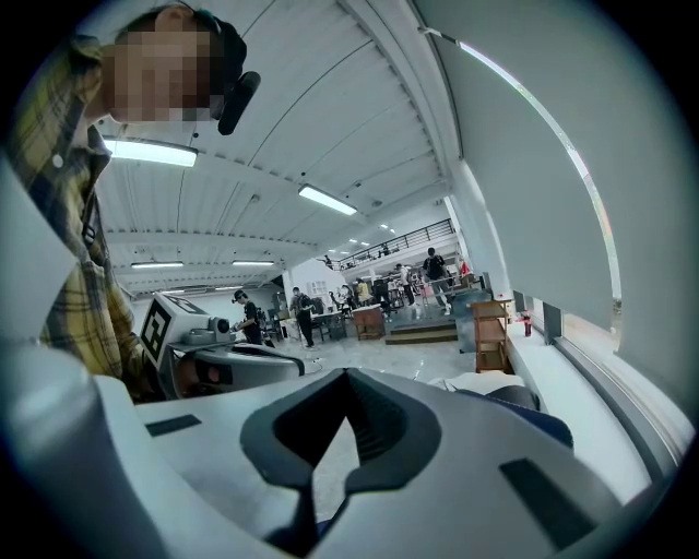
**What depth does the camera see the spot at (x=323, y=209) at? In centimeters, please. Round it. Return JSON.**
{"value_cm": 301}

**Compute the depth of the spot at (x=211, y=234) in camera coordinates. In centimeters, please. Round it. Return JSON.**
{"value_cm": 261}

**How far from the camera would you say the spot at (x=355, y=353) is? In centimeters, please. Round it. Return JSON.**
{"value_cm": 302}

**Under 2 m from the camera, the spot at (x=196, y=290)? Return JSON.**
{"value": false}

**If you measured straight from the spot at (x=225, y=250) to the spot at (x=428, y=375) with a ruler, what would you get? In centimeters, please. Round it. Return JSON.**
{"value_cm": 470}

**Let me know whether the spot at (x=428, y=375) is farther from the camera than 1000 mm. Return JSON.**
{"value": true}

